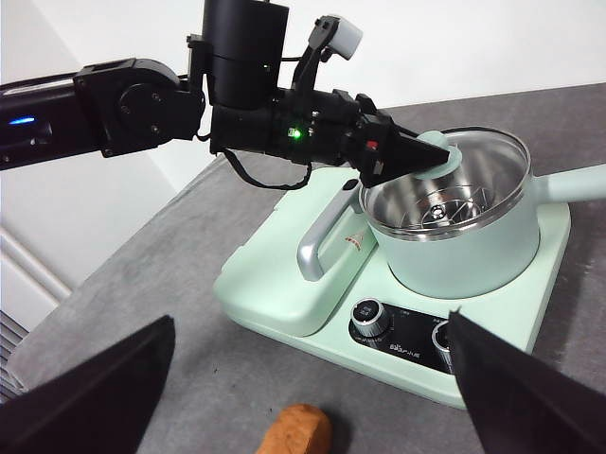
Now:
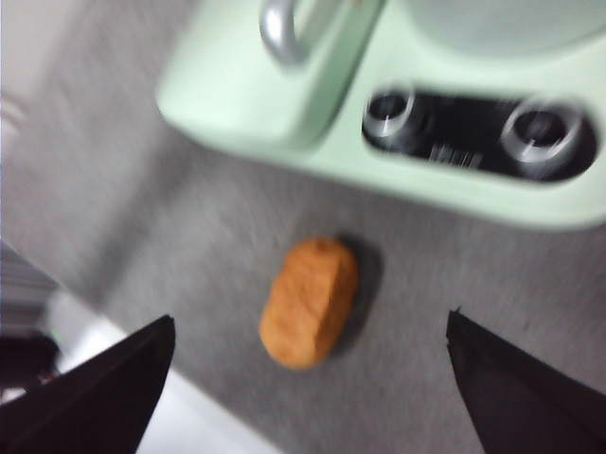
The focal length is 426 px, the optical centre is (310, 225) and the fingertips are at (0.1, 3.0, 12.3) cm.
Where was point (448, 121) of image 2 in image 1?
[401, 328]
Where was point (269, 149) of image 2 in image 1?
[284, 332]
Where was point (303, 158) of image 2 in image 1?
[306, 341]
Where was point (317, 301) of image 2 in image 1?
[298, 447]
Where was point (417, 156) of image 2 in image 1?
[381, 348]
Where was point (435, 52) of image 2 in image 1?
[398, 285]
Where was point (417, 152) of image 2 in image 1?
[381, 346]
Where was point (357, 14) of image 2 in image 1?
[356, 255]
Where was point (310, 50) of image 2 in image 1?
[325, 272]
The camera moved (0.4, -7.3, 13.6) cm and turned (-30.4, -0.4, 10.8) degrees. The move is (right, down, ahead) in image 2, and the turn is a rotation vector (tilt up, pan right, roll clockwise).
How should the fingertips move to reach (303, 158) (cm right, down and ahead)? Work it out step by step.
Match in image 1: (306, 341)
Lens distortion: small
Without the rotation = (306, 341) rotated by (30.4, 0.4, -10.8) degrees = (309, 109)
Parallax in y = 109 - 158 = -49 px
Pixels from centre = 109 - 225 = -116 px
Depth = (focal length × move down - pixels from centre × move ahead) / parallax = (426 × (-7.3) - (-116) × 13.6) / (-49) = (-3109.8 - (-1577.6)) / (-49) = -1532.2 / (-49) = 31.3 cm
Right of the camera = (x - centre x) × depth / focal length = (303 - 310) × 31.3 / 426 = -0.5 cm
Down from the camera = (y - centre y) × depth / focal length = (158 - 225) × 31.3 / 426 = -4.9 cm
Offset = (right, down, depth) - fingertips = (-0.5, -4.9, 31.3) - (0.1, 3.0, 12.3) = (-0.6, -7.9, 19.0) cm
Between the fingers? no
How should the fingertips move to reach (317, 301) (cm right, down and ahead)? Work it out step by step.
Match in image 1: (298, 447)
Lens distortion: small
Without the rotation = (298, 447) rotated by (30.4, 0.4, -10.8) degrees = (319, 203)
Parallax in y = 203 - 301 = -98 px
Pixels from centre = 203 - 225 = -22 px
Depth = (focal length × move down - pixels from centre × move ahead) / parallax = (426 × (-7.3) - (-22) × 13.6) / (-98) = (-3109.8 - (-299.2)) / (-98) = -2810.6 / (-98) = 28.7 cm
Right of the camera = (x - centre x) × depth / focal length = (317 - 310) × 28.7 / 426 = 0.5 cm
Down from the camera = (y - centre y) × depth / focal length = (301 - 225) × 28.7 / 426 = 5.1 cm
Offset = (right, down, depth) - fingertips = (0.5, 5.1, 28.7) - (0.1, 3.0, 12.3) = (0.4, 2.1, 16.4) cm
Between the fingers? no
